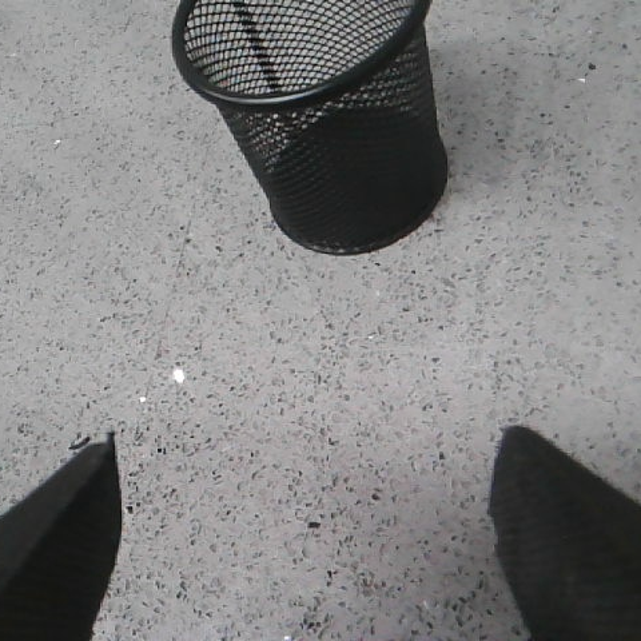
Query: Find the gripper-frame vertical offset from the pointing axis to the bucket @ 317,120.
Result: 2 inches up
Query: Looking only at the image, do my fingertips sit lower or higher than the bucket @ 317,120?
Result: lower
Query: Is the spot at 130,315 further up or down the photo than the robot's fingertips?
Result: up
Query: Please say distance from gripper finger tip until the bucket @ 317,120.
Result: 5 inches
